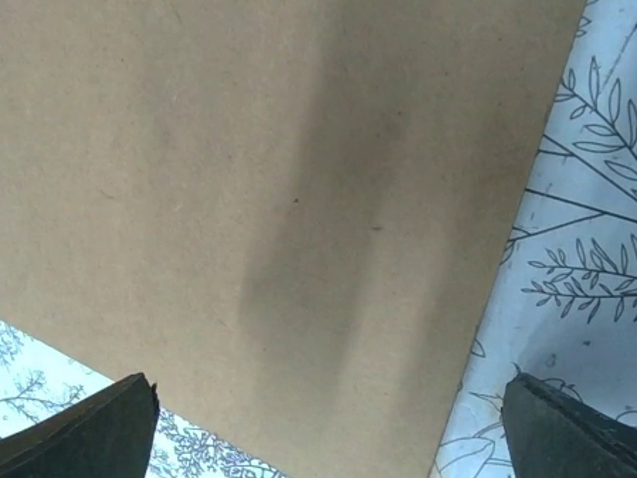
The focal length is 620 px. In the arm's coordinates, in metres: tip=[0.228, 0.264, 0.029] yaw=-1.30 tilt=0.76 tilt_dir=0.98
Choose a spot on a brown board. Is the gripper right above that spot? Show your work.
Brown board: at (193, 159)
Going straight down, the gripper lands at: (377, 352)
Offset right in the picture ~ -0.061 m
Offset up in the picture ~ 0.050 m
Picture right, in the arm's axes = (cos(yaw), sin(yaw)) = (cos(-1.30), sin(-1.30)) = (0.267, -0.964)
Picture up, in the arm's axes = (-sin(yaw), cos(yaw)) = (0.964, 0.267)
Move = offset right * picture right + offset up * picture up = -0.061 * (0.267, -0.964) + 0.050 * (0.964, 0.267) = (0.032, 0.072) m
Target = tip + move = (0.228, 0.264) + (0.032, 0.072) = (0.260, 0.336) m
Distance to move = sqrt(0.032**2 + 0.072**2) = 0.079 m
Lined up (within 0.02 m)? 0.079 >= 0.02, so no
